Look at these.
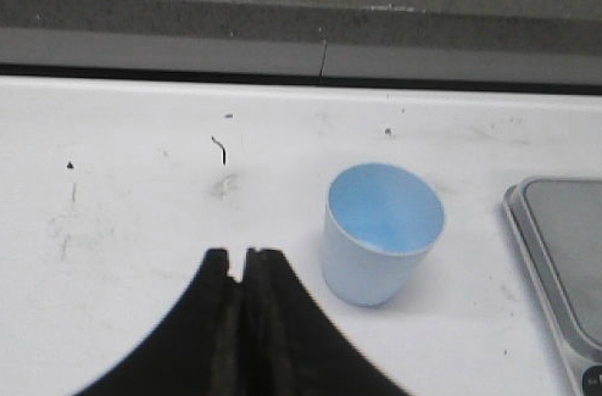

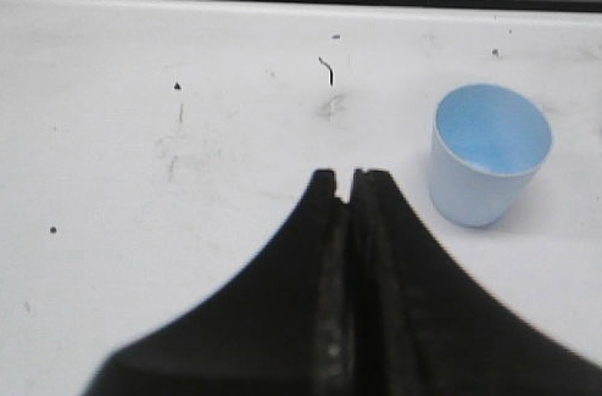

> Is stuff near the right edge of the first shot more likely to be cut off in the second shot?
yes
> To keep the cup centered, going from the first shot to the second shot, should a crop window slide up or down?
up
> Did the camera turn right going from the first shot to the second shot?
no
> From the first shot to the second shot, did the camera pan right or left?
left
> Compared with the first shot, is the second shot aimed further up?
no
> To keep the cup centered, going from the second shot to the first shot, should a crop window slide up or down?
down
